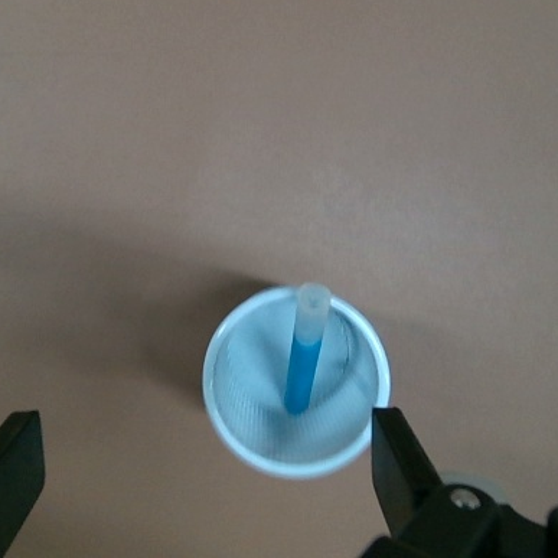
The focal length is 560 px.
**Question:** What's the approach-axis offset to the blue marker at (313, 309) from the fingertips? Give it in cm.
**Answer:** Still 8.6 cm.

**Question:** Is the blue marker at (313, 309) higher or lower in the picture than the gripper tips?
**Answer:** The blue marker at (313, 309) is higher in the picture.

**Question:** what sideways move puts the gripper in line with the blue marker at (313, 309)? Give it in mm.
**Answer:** Should be 42 mm to the right.

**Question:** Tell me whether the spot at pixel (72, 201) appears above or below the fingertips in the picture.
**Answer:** In the picture, the spot at pixel (72, 201) is above the fingertips.

